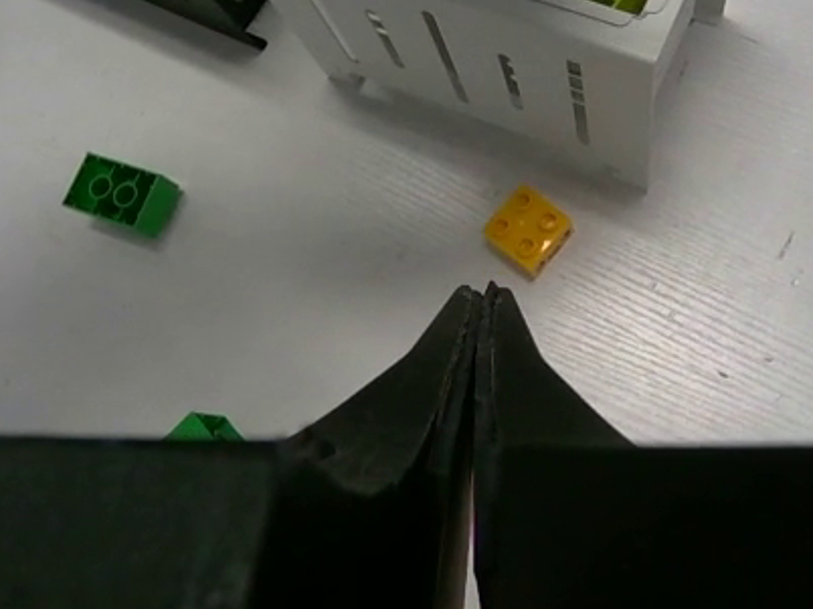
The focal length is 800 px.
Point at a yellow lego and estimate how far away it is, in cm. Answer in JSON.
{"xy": [532, 229], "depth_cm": 37.6}
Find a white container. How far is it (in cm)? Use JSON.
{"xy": [538, 75], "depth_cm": 32.1}
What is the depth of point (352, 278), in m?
0.402
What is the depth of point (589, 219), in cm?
39.4
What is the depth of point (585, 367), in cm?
37.2
